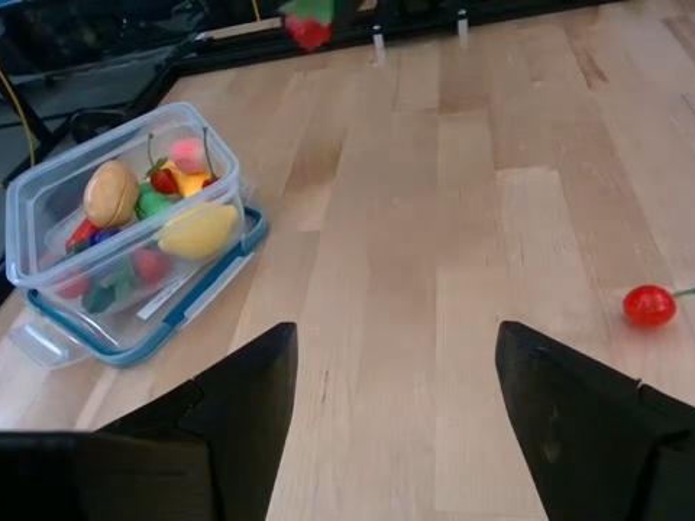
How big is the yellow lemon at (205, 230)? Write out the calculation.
Physical span: about 6.0 cm
Endpoints: (160, 250), (237, 216)
Apparent span = sqrt((237 - 160)^2 + (250 - 216)^2) = 84 px
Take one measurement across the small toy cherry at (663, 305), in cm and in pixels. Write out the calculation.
Physical span: about 1.9 cm
Endpoints: (663, 288), (663, 324)
Apparent span = 324 - 288 = 36 px
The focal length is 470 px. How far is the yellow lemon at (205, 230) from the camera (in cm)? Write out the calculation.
Distance = focal length * physical span / apparent span = 470 * 6.0 / 84 = 33.6 cm
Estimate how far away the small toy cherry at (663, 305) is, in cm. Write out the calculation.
Distance = focal length * physical span / apparent span = 470 * 1.9 / 36 = 24.8 cm
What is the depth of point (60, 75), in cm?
341.5
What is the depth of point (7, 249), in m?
0.33
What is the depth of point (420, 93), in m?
0.50
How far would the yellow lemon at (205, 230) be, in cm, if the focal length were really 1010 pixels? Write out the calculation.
Distance = focal length * physical span / apparent span = 1010 * 6.0 / 84 = 72.1 cm
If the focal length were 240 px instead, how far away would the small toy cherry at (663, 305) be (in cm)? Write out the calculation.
Distance = focal length * physical span / apparent span = 240 * 1.9 / 36 = 12.7 cm
